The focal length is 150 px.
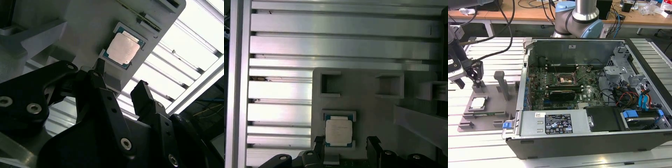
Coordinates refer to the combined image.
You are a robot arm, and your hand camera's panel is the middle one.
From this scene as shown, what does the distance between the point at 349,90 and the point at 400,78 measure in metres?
0.083

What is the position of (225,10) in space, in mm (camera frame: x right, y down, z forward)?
(-804, -532, 1074)

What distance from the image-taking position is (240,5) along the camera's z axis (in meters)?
0.261

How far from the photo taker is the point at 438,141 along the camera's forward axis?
134mm

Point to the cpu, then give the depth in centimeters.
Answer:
(338, 131), 23.5 centimeters

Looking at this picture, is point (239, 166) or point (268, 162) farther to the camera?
point (239, 166)

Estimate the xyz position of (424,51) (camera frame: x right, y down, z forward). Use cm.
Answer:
(15.7, -5.8, 25.8)

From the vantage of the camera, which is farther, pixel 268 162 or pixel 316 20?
pixel 316 20

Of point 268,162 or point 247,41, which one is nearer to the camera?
point 268,162

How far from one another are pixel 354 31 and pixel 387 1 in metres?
0.080

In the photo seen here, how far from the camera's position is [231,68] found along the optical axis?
0.844ft

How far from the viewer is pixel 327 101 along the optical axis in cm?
25.1

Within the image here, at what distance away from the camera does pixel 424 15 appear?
25.9 cm

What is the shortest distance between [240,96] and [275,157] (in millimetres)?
206

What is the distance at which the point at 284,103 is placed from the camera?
0.259 m

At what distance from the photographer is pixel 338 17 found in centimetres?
25.9

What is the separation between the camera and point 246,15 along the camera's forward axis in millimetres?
259

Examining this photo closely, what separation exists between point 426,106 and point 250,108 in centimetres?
30.7
